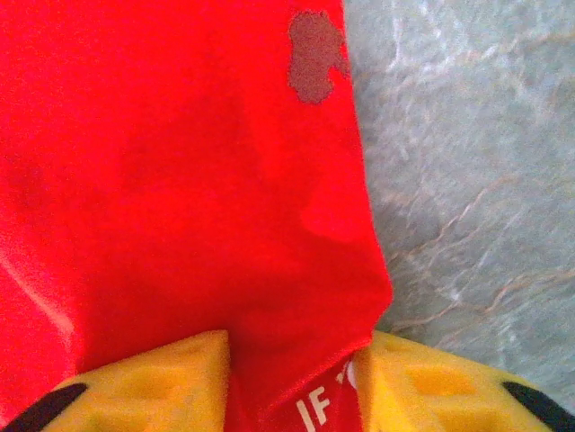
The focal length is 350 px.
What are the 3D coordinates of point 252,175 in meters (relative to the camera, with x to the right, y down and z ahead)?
(-0.008, -0.008, 0.075)

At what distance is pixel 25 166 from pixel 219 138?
0.04m

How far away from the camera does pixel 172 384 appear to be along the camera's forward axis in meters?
0.07

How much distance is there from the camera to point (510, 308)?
88mm

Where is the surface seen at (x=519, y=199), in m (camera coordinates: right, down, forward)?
(0.052, -0.003, 0.080)

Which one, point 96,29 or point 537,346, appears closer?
point 96,29

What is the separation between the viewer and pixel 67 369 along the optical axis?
0.281 feet

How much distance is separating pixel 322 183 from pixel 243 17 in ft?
0.12

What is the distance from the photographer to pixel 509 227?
8.2 centimetres

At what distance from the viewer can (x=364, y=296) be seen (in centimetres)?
8.0

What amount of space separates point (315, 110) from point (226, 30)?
23 millimetres

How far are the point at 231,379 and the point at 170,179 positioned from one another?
5.1cm

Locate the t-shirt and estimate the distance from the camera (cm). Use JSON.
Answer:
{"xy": [181, 180], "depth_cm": 7.5}

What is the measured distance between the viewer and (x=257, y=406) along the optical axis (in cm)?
8.4

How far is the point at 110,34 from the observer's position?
0.219 ft

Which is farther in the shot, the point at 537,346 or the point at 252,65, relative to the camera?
the point at 537,346

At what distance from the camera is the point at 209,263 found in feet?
0.26
